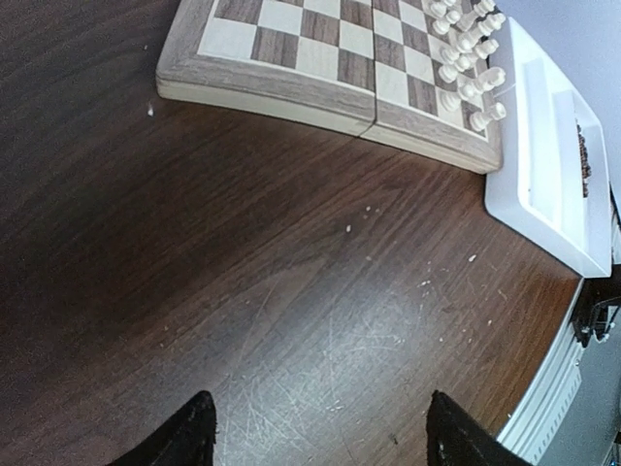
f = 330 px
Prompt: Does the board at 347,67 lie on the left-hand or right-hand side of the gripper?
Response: right

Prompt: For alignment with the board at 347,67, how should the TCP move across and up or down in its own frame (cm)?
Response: right: 1.7cm, up: 11.3cm

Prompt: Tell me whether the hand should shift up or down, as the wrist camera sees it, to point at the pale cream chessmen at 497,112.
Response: up

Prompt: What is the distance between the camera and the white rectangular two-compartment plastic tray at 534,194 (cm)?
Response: approx. 31.0cm

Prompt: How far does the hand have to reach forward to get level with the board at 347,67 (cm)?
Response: approx. 17.2cm

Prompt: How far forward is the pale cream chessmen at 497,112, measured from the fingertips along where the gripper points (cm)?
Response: approx. 21.1cm

